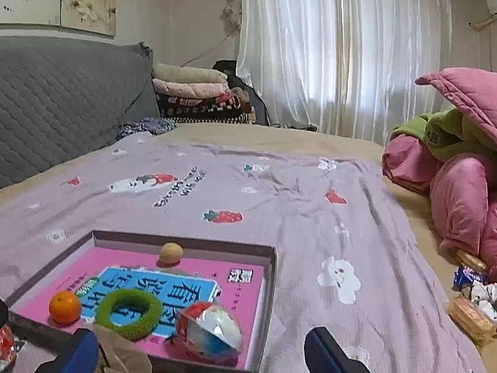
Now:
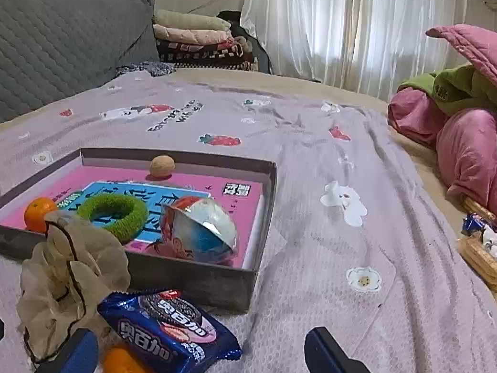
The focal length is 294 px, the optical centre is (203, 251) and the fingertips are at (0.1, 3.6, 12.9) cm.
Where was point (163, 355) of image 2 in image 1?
out of view
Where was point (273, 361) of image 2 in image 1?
out of view
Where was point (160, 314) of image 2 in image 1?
out of view
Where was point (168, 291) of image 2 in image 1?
out of view
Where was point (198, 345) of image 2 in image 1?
out of view
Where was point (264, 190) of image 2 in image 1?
[265, 276]
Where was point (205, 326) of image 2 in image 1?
out of view
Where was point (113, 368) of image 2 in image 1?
out of view
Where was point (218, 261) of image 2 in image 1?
[226, 360]
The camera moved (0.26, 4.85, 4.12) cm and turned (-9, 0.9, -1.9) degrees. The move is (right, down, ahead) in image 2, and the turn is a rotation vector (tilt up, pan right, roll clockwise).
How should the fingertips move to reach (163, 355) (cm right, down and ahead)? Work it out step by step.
In image 1: out of view, so can't triangulate
Depth by eye ≈ 14.4 cm
Right of the camera ≈ -2.1 cm
Down from the camera ≈ 5.4 cm
Offset = (right, down, depth) - fingertips = (-2.1, 5.4, 14.4) - (0.1, 3.6, 12.9) = (-2.2, 1.8, 1.5) cm
Would closing now pinch that exact spot? no
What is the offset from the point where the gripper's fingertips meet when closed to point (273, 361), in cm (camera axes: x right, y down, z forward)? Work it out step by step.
In image 1: out of view, so can't triangulate
Depth by eye ≈ 17.0 cm
Right of the camera ≈ 4.4 cm
Down from the camera ≈ 6.8 cm
Offset = (right, down, depth) - fingertips = (4.4, 6.8, 17.0) - (0.1, 3.6, 12.9) = (4.3, 3.2, 4.1) cm
Would closing now pinch that exact spot? no
